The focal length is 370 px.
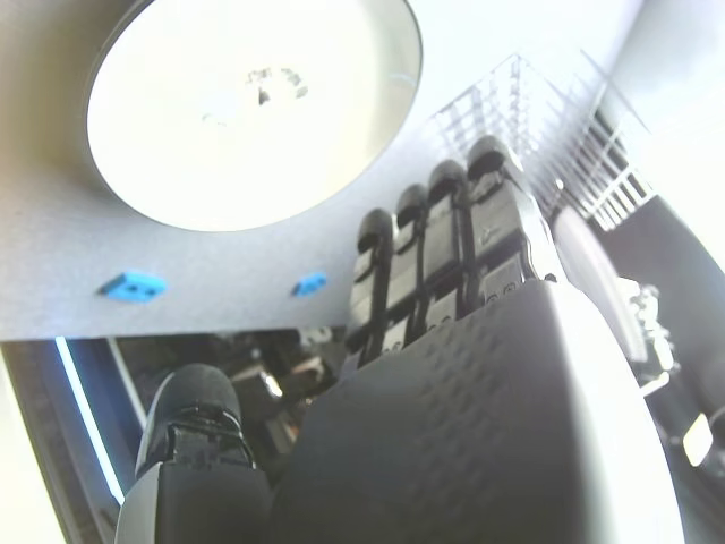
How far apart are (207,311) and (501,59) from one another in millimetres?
398

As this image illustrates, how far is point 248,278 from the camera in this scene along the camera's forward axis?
16.72 inches

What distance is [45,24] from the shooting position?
13.5 centimetres

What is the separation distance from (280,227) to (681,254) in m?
0.559

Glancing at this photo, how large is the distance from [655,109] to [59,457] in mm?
829

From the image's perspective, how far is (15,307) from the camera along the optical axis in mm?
259

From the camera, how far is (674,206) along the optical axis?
1.701ft

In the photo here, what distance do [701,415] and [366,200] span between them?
0.562 m

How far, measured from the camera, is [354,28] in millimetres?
209

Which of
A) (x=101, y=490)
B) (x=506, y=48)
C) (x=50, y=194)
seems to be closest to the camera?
(x=50, y=194)

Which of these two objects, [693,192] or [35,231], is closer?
[35,231]

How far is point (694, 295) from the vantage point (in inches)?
21.30

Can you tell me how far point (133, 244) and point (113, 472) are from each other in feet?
1.314

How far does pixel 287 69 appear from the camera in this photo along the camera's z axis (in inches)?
8.29

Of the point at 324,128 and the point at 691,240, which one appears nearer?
the point at 324,128

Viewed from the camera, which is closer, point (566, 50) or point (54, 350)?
point (566, 50)

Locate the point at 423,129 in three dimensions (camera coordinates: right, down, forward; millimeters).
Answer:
(32, -145, 339)

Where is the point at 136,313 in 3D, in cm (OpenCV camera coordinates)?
(-24.0, 2.3, 35.6)

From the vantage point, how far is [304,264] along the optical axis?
1.556ft

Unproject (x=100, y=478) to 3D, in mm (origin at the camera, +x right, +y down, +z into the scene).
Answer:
(-371, 244, 473)

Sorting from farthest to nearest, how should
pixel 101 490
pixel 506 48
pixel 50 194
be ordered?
pixel 101 490, pixel 506 48, pixel 50 194

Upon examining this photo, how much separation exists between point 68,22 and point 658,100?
52.2cm

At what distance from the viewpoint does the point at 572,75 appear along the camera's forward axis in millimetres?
396
